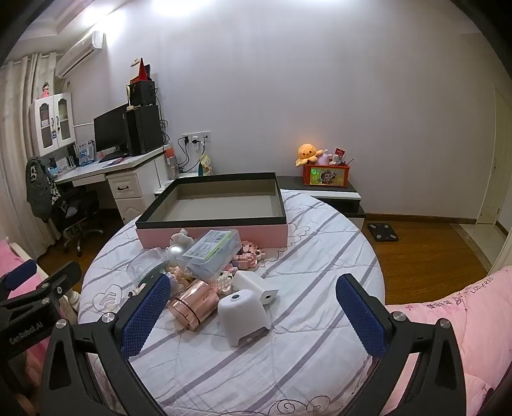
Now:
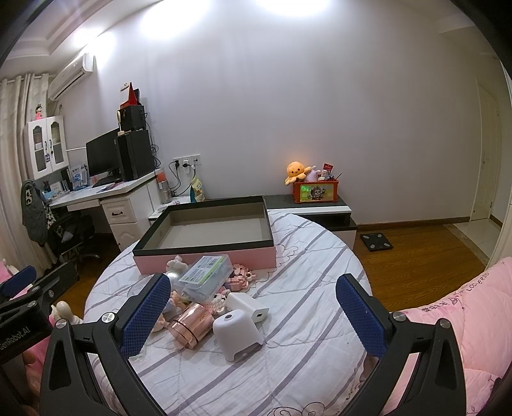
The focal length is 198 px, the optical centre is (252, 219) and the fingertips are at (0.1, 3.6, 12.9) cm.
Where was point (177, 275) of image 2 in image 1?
[181, 250]
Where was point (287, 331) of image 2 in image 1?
[296, 316]
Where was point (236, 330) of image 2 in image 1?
[242, 312]
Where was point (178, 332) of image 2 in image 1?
[178, 312]
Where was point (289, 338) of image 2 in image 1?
[298, 324]
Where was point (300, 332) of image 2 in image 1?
[310, 318]
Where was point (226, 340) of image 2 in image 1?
[230, 323]
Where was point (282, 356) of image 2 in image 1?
[289, 343]
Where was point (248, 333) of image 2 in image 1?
[255, 316]
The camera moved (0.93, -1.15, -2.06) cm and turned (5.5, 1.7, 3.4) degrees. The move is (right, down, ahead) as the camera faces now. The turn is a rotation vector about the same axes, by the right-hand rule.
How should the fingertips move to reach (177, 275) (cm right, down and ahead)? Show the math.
Match in image 1: (181, 250)
Lens distortion: small
Without the rotation = (181, 250) rotated by (-5.5, -1.7, -3.4) degrees = (175, 275)
Disparity in x = 175 - 177 = -2 px, too small to triangulate
Estimated depth ≈ 30.7 cm
Right of the camera ≈ -12.5 cm
Down from the camera ≈ 9.5 cm
From the fingertips = (right, down, depth) - fingertips = (-12.5, 9.5, 30.7) - (0.1, 3.6, 12.9) = (-12.6, 5.9, 17.8) cm
Between the fingers? no
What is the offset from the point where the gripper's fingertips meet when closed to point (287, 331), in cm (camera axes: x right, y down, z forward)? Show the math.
Match in image 1: (296, 316)
Lens distortion: significant, but it mostly cancels in the depth
Without the rotation = (296, 316) rotated by (-5.5, -1.7, -3.4) degrees = (299, 337)
Disparity in x = 299 - 287 = 12 px
Pixels from centre = 299 - 252 = 47 px
Depth = (focal length · move right - pixels from centre · move ahead) / disparity = (198 · 0.93 - 47 · (-2.06)) / 12 = (184.14 - (-96.82)) / 12 = 280.96 / 12 = 23.4 cm
Right of the camera ≈ 4.8 cm
Down from the camera ≈ 15.2 cm
From the fingertips = (right, down, depth) - fingertips = (4.8, 15.2, 23.4) - (0.1, 3.6, 12.9) = (4.7, 11.6, 10.5) cm
Between the fingers? no
